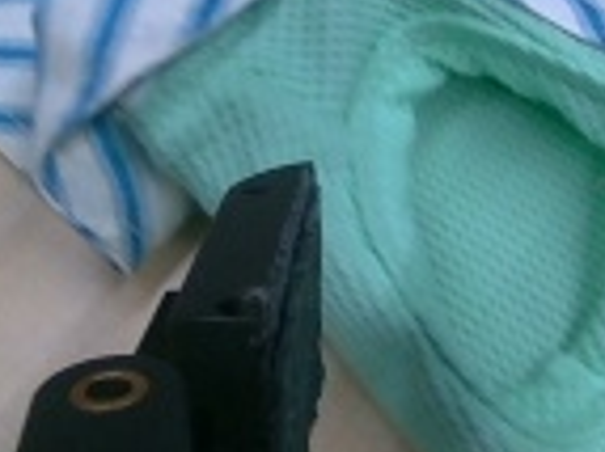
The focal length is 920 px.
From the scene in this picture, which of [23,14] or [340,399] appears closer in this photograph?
[340,399]

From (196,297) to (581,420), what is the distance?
0.314 ft

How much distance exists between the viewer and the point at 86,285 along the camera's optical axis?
6.61 inches

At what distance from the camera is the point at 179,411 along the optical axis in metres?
0.069

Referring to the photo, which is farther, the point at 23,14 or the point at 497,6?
the point at 23,14

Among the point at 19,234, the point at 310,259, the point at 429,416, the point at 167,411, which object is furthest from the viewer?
the point at 19,234

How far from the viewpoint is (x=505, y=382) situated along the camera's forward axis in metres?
0.157

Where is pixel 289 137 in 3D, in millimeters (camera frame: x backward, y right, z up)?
(-155, -2, 15)

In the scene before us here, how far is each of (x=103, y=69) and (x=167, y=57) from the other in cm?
1.0

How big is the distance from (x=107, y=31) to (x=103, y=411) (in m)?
0.093

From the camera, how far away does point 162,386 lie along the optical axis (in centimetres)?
7.2

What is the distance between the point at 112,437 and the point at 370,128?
103mm

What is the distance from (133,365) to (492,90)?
122 millimetres

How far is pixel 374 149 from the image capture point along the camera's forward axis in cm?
16.1

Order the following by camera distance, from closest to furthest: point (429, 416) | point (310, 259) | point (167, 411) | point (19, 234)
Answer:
point (167, 411) → point (310, 259) → point (429, 416) → point (19, 234)

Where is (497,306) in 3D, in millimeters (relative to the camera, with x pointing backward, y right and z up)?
(-166, 36, -15)

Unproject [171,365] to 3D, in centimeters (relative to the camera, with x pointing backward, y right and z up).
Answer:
(-7.5, -1.0, -1.1)

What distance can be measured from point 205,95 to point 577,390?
80 mm

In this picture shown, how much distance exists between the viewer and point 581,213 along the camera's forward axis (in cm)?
17.1

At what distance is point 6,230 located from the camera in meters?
0.172

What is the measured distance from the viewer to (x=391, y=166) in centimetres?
16.4

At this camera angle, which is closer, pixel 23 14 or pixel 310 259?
pixel 310 259

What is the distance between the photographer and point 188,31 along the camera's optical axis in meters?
0.151
